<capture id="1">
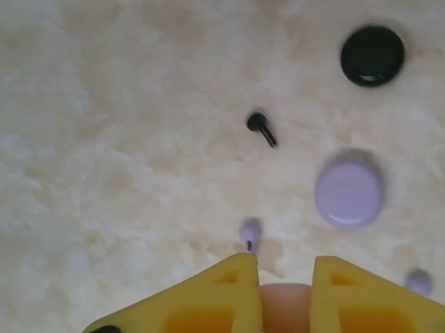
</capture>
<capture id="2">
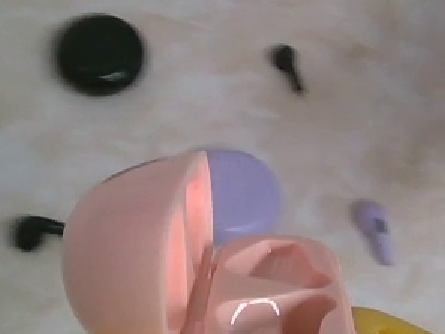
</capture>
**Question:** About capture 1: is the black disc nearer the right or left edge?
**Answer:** Right.

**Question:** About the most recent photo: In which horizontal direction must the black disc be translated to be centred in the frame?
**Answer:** Right.

